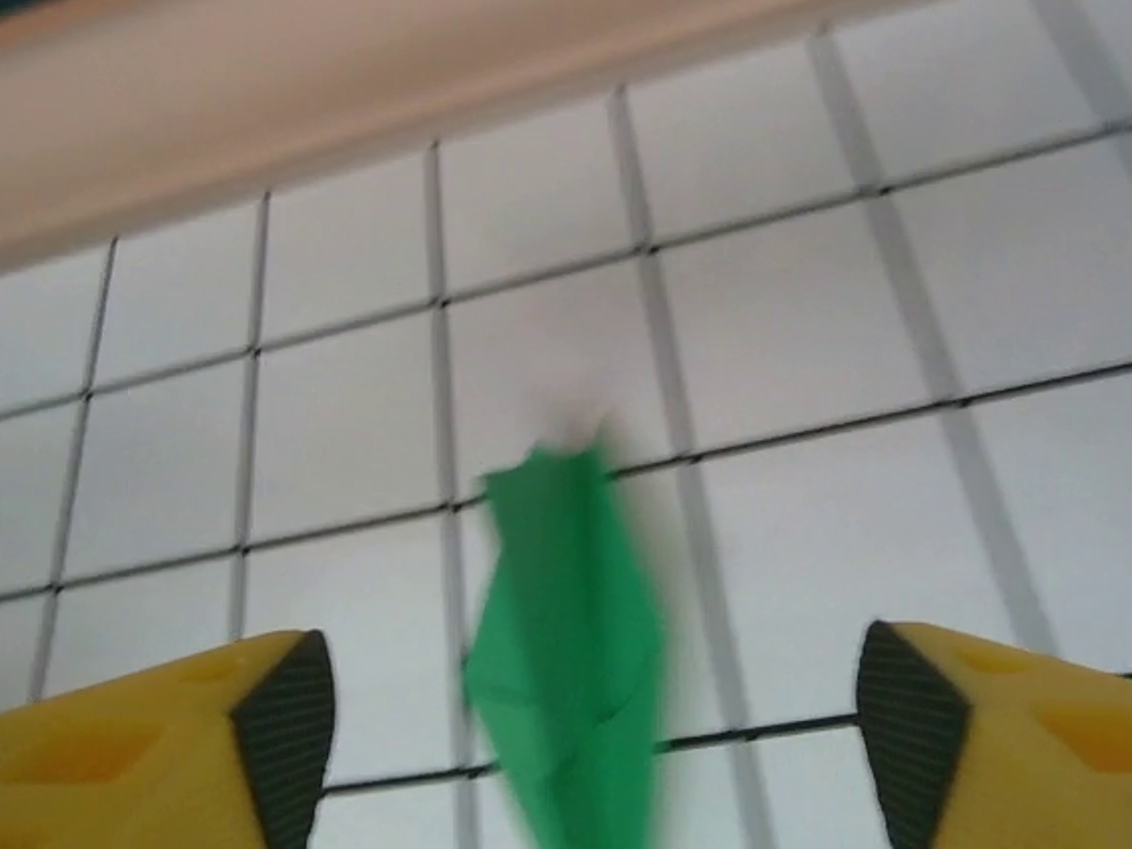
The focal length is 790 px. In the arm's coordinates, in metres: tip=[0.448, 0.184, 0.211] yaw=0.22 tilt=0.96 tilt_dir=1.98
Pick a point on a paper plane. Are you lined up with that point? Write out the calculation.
Paper plane: pixel (570, 649)
Spot straight below the gripper: (751, 738)
Offset right in the picture ≈ -0.059 m
Offset up in the picture ≈ 0.030 m
Picture right, in the arm's axes = (cos(yaw), sin(yaw)) = (cos(0.22), sin(0.22)) = (0.976, 0.218)
Picture up, in the arm's axes = (-sin(yaw), cos(yaw)) = (-0.218, 0.976)
Move = offset right * picture right + offset up * picture up = -0.059 * (0.976, 0.218) + 0.030 * (-0.218, 0.976) = (-0.064, 0.016) m
Target = tip + move = (0.448, 0.184) + (-0.064, 0.016) = (0.384, 0.200) m
Distance to move = sqrt((-0.064)^2 + 0.016^2) = 0.066 m
Lined up (within 0.02 m)? 0.066 >= 0.02, so no
